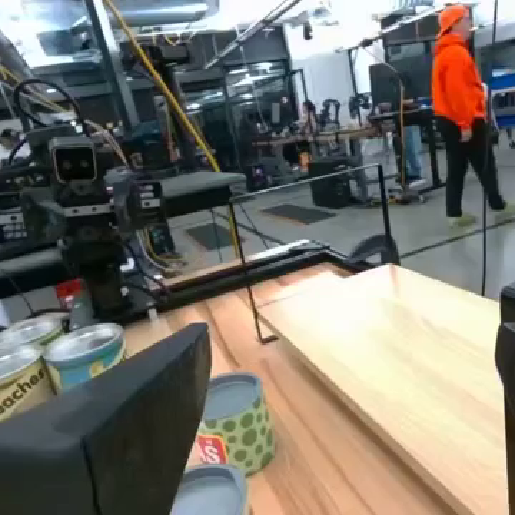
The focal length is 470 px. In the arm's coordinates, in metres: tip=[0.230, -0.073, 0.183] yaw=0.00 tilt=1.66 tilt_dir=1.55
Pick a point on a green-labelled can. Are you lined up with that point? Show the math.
Green-labelled can: pixel (236, 438)
Where the gripper would land if lowered straight down: below the image
Offset right in the image: about -0.097 m
Offset up in the image: about 0.195 m
Image right, in the arm's axes = (cos(yaw), sin(yaw)) = (cos(0.00), sin(0.00)) = (1.000, 0.000)
Image up, in the arm's axes = (-sin(yaw), cos(yaw)) = (0.000, 1.000)
Move = offset right * image right + offset up * image up = -0.097 * (1.000, 0.000) + 0.195 * (0.000, 1.000) = (-0.097, 0.195) m
Target = tip + move = (0.230, -0.073) + (-0.097, 0.195) = (0.133, 0.122) m
Distance to move = sqrt((-0.097)^2 + 0.195^2) = 0.218 m
Lined up (within 0.02 m)? 0.218 >= 0.02, so no
